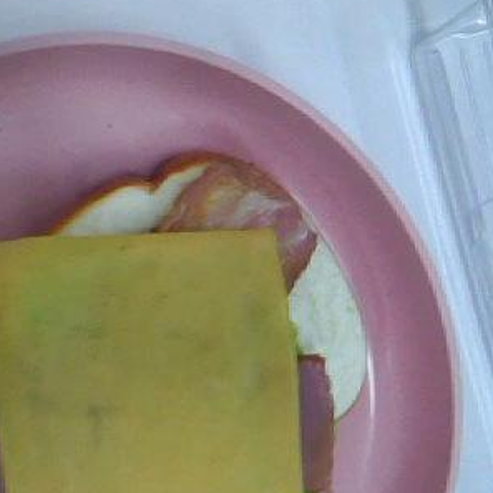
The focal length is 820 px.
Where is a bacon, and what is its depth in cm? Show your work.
Position in the image: (233, 195)
Edges: (186, 189), (314, 246)
Size in pixels = sqrt((314 - 186)**2 + (246 - 189)**2) = 140 px
Real size ~ 4.2 cm
Distance = focal length * real size / size in pixels = 820 * 4.2 / 140 = 24.6 cm
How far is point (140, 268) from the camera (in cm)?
21.6
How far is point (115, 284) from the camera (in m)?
0.213
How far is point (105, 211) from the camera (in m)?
0.224
